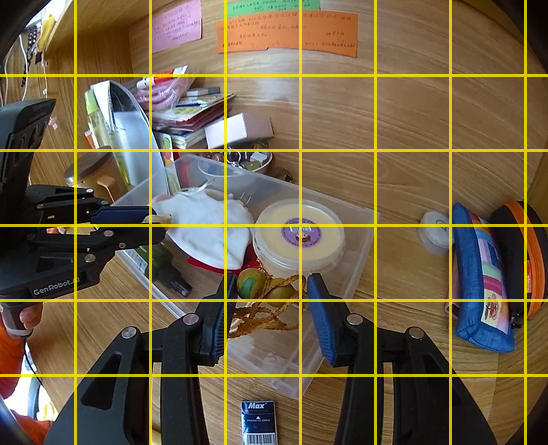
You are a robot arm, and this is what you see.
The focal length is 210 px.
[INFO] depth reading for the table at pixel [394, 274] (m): 0.216
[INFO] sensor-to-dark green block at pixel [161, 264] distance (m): 0.191
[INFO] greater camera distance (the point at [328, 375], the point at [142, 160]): point at [142, 160]
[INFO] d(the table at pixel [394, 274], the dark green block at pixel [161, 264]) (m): 0.259
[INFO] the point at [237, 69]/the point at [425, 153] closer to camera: point at [425, 153]
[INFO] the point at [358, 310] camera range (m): 0.190
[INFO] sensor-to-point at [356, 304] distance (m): 0.195
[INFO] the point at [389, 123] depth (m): 0.217
